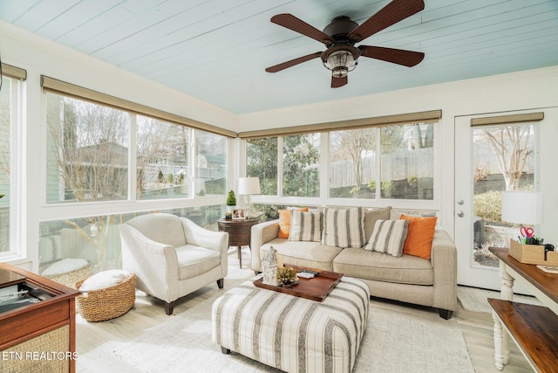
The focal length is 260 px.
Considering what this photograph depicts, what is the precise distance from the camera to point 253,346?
1685 mm

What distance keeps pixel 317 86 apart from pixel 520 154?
2429mm

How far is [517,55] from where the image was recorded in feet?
8.04

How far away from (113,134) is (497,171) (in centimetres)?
444

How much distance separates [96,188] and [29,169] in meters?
0.60

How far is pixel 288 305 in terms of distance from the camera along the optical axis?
1.74m

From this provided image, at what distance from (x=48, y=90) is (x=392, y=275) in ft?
11.9

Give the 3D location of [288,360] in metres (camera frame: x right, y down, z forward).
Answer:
(0.06, 1.05, 1.58)

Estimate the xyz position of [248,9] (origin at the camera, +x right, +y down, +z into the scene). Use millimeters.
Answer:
(-209, -1228, 1800)

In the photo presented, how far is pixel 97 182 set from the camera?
2773mm

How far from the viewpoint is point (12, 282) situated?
1212mm

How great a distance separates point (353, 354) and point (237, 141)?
12.8 ft

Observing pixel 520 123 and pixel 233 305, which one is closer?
pixel 233 305

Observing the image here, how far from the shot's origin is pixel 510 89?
115 inches

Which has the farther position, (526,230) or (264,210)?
(264,210)

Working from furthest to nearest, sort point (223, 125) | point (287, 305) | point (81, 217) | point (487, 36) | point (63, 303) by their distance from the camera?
1. point (223, 125)
2. point (81, 217)
3. point (487, 36)
4. point (287, 305)
5. point (63, 303)

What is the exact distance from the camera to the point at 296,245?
10.4 feet

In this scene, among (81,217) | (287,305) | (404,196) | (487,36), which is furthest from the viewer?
(404,196)

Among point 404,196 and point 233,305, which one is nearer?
point 233,305

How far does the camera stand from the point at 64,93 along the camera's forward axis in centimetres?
242

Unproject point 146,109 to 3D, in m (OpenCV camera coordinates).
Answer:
(-1.59, -0.92, 3.10)

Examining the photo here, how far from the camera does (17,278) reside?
4.12 feet

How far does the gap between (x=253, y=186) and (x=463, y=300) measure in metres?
2.89
